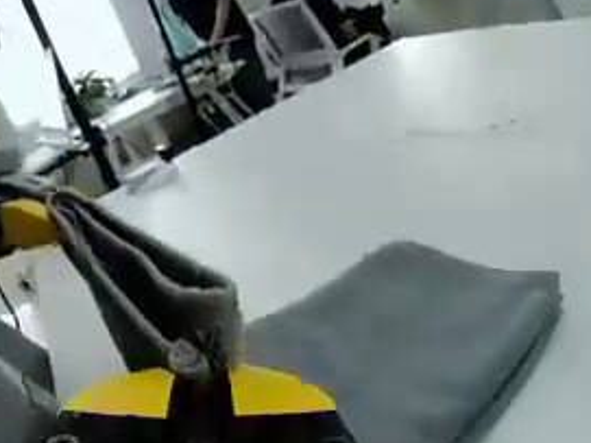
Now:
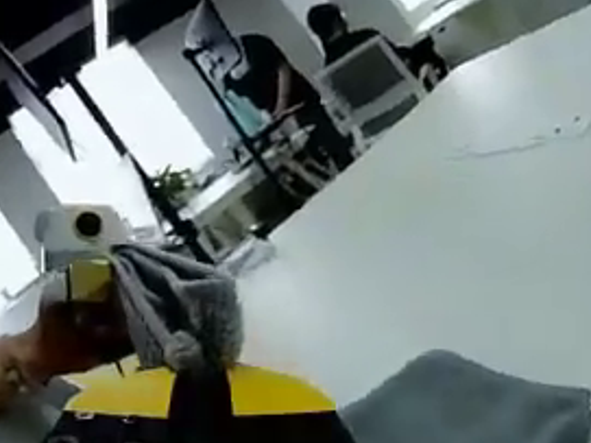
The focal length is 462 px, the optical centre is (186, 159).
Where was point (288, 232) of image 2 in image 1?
[195, 159]
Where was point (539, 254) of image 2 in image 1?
[447, 243]
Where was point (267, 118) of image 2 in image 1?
[199, 43]
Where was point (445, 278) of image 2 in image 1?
[346, 242]
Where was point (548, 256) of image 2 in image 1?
[456, 248]
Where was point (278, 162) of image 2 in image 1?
[201, 89]
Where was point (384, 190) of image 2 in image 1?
[301, 139]
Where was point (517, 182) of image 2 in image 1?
[439, 165]
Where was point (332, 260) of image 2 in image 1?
[234, 196]
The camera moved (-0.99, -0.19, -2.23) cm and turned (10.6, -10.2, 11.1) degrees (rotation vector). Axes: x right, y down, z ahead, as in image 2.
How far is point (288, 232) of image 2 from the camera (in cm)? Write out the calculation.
In image 1: (195, 159)
Lens distortion: small
With the camera's turn undone = (195, 159) rotated by (-10.6, 10.2, -11.1) degrees = (287, 236)
Disparity in y = 236 - 232 = 4 px, too small to triangulate
Estimated depth ≈ 99.6 cm
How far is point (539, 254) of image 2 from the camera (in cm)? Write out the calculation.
In image 1: (447, 243)
Lens distortion: too large to triangulate
Estimated depth ≈ 31.8 cm
